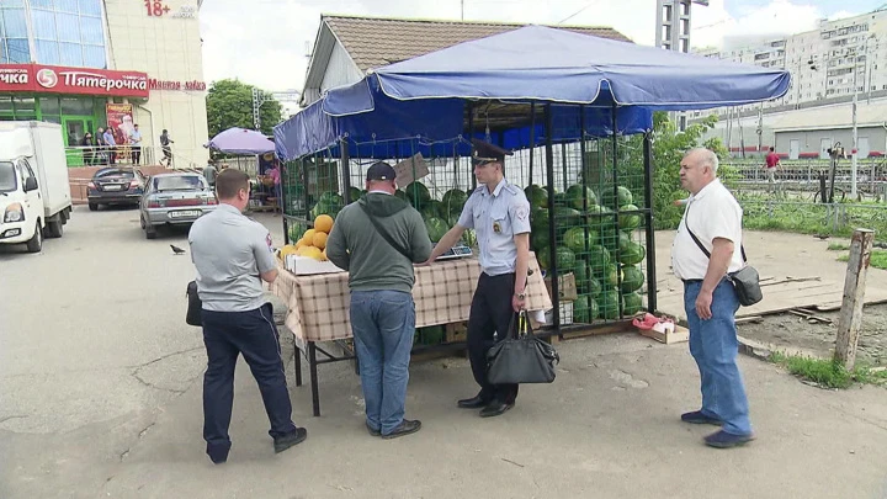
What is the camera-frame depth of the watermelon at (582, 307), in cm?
620.7
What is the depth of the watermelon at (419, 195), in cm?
581.2
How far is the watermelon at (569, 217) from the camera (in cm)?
603.5
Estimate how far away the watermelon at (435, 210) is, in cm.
586.3
